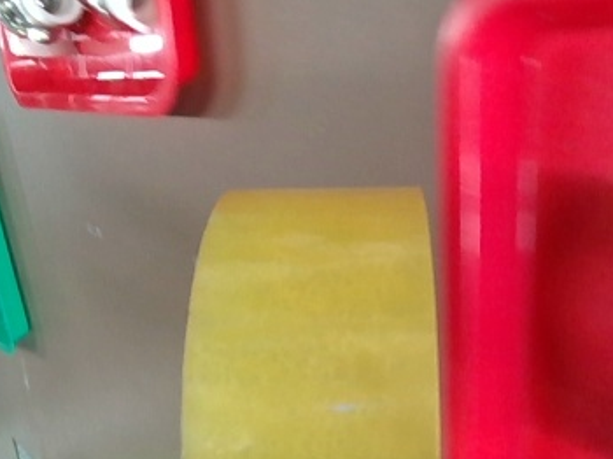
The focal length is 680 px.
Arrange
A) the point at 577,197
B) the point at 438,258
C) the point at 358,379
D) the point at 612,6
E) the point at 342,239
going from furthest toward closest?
the point at 438,258
the point at 577,197
the point at 612,6
the point at 342,239
the point at 358,379

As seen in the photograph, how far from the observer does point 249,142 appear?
0.435 meters

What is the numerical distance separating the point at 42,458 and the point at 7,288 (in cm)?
32.4

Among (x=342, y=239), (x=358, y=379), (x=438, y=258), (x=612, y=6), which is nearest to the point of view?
(x=358, y=379)

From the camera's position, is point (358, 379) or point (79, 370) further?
point (79, 370)

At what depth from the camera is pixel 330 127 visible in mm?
370

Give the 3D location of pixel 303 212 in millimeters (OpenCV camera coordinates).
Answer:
(0, -4, 153)

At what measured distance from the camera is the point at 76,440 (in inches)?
35.82

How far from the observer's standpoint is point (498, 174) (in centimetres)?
26.9

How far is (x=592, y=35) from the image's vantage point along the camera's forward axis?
0.241 metres

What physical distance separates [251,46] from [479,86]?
0.191 meters

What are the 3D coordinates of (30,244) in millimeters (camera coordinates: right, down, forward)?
(-331, 19, 853)

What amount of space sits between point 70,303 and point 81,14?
35.1 centimetres

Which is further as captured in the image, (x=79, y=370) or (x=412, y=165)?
(x=79, y=370)

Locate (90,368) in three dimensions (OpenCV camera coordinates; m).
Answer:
(-0.245, 0.160, 0.792)

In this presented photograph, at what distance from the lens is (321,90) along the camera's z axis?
1.216ft

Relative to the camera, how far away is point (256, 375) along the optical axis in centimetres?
12.5

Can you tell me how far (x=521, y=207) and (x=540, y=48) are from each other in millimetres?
64

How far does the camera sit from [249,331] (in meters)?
0.129

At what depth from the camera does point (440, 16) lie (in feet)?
0.974

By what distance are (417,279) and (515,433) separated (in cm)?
20.3

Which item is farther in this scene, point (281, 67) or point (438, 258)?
point (281, 67)

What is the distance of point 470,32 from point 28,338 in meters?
0.875
